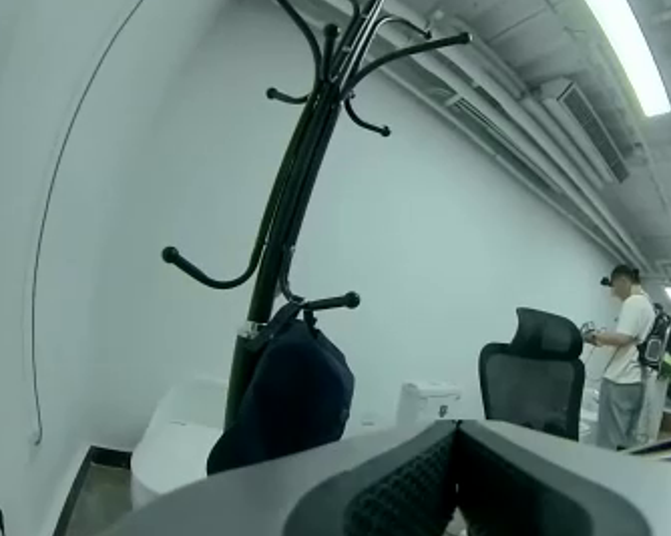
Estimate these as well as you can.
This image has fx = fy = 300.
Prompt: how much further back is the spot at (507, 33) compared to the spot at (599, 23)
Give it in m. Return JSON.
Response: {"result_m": 0.62}

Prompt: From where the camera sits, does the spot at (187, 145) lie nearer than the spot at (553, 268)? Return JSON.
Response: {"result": true}

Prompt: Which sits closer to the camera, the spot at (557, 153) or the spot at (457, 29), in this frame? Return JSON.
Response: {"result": "spot at (457, 29)"}

